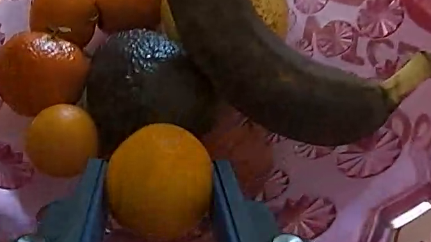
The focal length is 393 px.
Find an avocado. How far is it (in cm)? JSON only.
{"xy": [144, 75], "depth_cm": 16.0}
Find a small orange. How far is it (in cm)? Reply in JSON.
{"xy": [160, 182], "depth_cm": 10.7}
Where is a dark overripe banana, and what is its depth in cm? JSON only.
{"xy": [221, 18], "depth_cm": 14.6}
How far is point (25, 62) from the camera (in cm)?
16.7
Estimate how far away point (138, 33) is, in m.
0.184
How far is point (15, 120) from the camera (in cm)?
17.8
